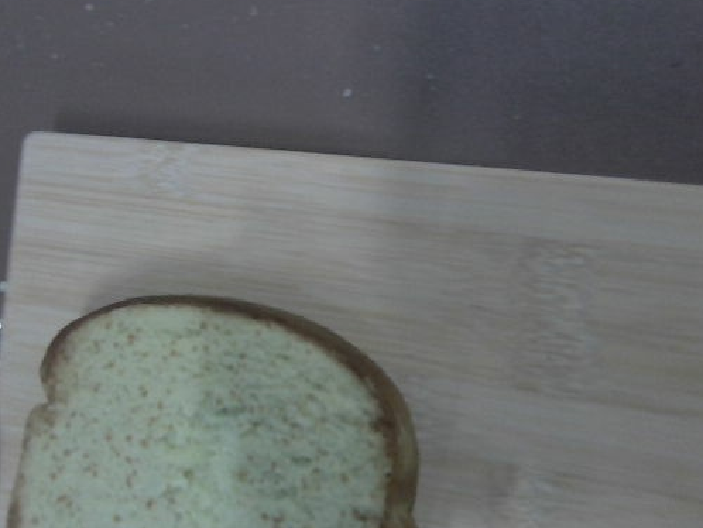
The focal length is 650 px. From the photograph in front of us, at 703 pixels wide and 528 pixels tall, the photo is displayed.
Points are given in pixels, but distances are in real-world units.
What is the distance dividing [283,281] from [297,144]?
0.044m

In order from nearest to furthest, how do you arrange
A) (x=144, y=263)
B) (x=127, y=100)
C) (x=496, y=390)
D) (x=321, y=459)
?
(x=321, y=459), (x=496, y=390), (x=144, y=263), (x=127, y=100)

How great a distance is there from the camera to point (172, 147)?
0.615 ft

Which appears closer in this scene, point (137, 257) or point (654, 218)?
point (654, 218)

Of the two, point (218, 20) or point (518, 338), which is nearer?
point (518, 338)

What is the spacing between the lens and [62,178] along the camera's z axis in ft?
0.637

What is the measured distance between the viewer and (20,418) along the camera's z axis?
0.193 m

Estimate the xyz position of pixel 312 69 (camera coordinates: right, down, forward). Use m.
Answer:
(-0.012, -0.058, 0.196)

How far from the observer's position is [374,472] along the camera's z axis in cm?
14.4

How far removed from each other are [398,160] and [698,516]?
0.112 m

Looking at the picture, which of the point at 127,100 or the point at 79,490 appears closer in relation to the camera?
the point at 79,490

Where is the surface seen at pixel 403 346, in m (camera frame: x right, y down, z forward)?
(0.013, 0.022, 0.171)

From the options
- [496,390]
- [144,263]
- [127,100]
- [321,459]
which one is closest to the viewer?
[321,459]

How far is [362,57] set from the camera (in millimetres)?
193

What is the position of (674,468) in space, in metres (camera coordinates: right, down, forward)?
(0.076, 0.048, 0.158)

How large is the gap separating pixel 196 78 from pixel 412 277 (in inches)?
3.74

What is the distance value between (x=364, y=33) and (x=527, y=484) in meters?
0.132

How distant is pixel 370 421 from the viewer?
0.479ft

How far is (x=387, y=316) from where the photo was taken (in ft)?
0.566

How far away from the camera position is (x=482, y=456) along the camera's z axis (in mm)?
166

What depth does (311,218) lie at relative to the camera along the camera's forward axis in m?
0.178

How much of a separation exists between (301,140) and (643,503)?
13.2 centimetres

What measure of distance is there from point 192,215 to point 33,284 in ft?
0.184
